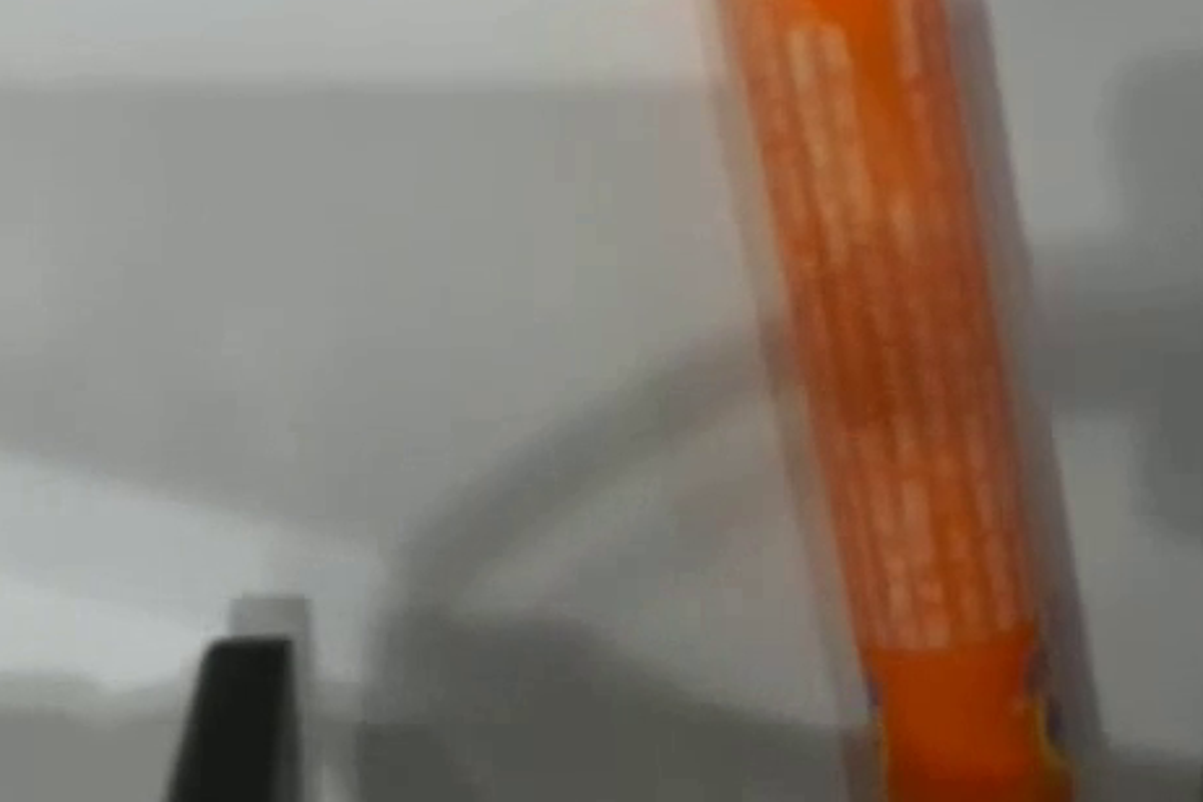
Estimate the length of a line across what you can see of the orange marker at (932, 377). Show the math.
Actual span ≈ 1.8 cm
Endpoints: (796, 403), (1011, 362)
Span in the image = √((1011 - 796)² + (403 - 362)²) = 219 px
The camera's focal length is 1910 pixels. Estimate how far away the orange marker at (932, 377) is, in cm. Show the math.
Distance = focal length · actual span / span in the image = 1910 · 1.8 / 219 = 15.7 cm
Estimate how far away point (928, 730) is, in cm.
17.0
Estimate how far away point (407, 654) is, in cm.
18.3
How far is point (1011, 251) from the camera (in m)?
0.168
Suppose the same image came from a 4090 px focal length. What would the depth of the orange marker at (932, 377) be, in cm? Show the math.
Distance = focal length · actual span / span in the image = 4090 · 1.8 / 219 = 33.6 cm
